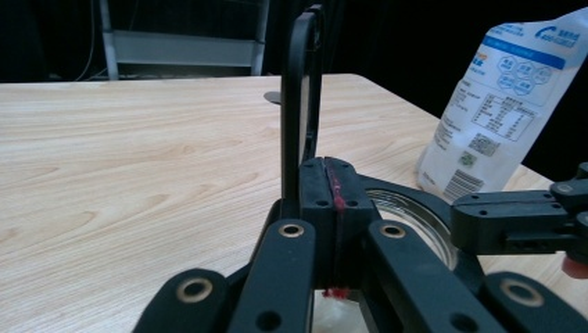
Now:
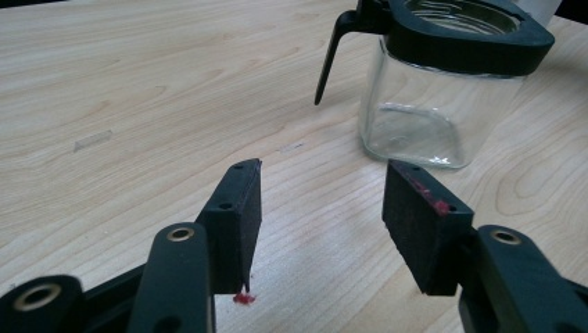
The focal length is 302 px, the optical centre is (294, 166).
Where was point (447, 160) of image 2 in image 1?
out of view
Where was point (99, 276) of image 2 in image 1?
out of view
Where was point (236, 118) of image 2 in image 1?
[159, 272]
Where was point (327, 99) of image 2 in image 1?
hidden
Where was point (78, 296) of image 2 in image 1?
on the gripper
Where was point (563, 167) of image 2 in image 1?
out of view
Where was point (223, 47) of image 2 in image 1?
[179, 164]
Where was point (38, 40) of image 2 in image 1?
out of view
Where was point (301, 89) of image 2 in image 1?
[245, 234]
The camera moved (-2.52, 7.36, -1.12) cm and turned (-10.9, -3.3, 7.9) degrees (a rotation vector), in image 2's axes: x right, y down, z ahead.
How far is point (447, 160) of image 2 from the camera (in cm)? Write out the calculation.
Same point in image 1: out of view, so can't triangulate
Depth ≈ 17.9 cm
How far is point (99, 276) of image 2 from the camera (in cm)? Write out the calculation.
Same point in image 1: out of view, so can't triangulate
Depth ≈ 13.0 cm
